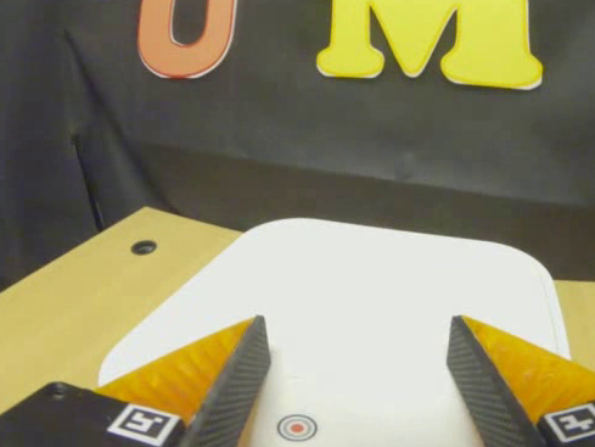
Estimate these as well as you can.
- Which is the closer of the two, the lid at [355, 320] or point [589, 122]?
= lid at [355, 320]
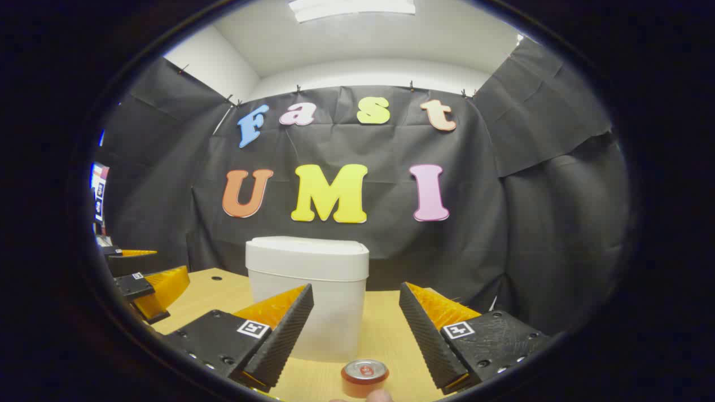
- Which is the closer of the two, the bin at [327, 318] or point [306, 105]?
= bin at [327, 318]
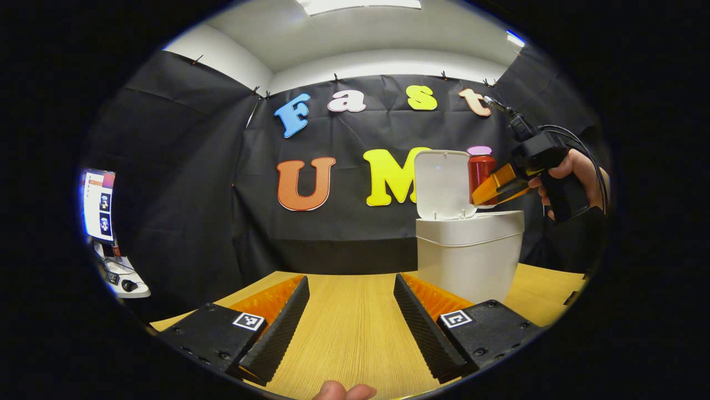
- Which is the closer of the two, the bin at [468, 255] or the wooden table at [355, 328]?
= bin
